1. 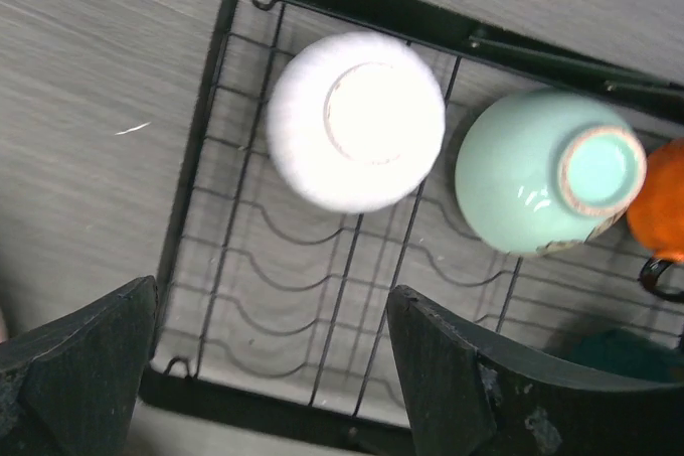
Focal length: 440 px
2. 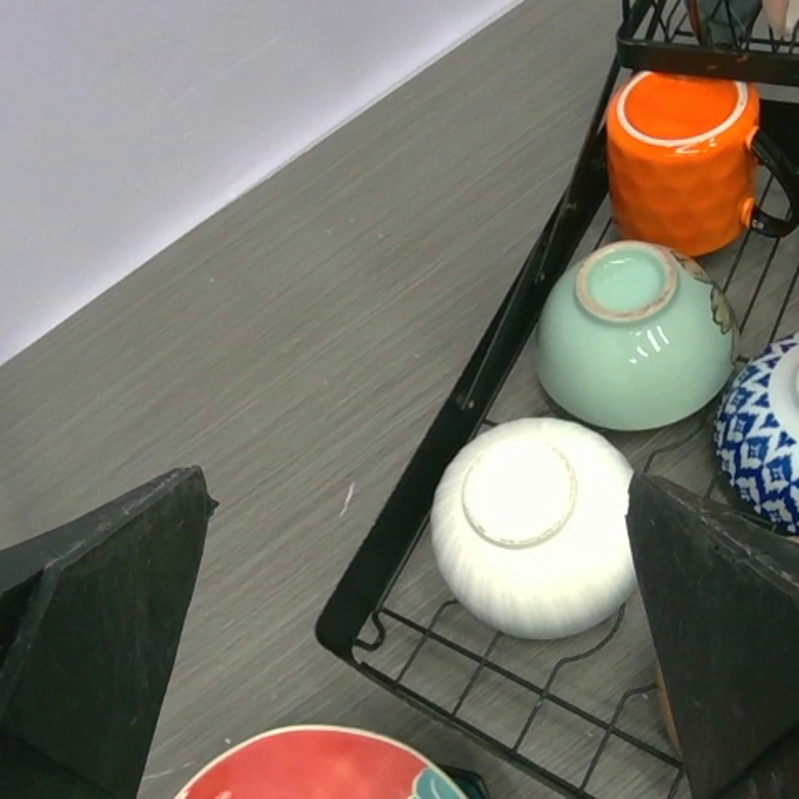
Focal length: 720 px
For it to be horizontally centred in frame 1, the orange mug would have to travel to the left.
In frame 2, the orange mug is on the right.
